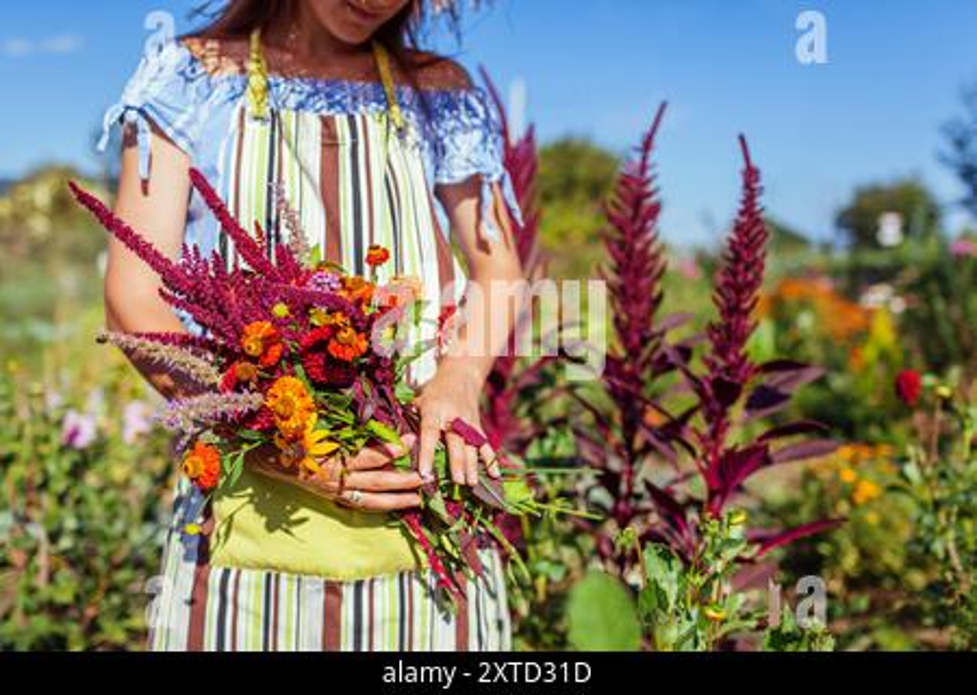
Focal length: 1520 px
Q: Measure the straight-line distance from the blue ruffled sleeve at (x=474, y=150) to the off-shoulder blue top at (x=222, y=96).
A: 0.29 meters
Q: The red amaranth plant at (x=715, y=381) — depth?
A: 1.94 meters
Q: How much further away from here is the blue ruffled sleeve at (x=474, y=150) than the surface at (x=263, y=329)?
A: 0.32 meters
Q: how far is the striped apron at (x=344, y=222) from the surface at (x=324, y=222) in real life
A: 0.02 meters
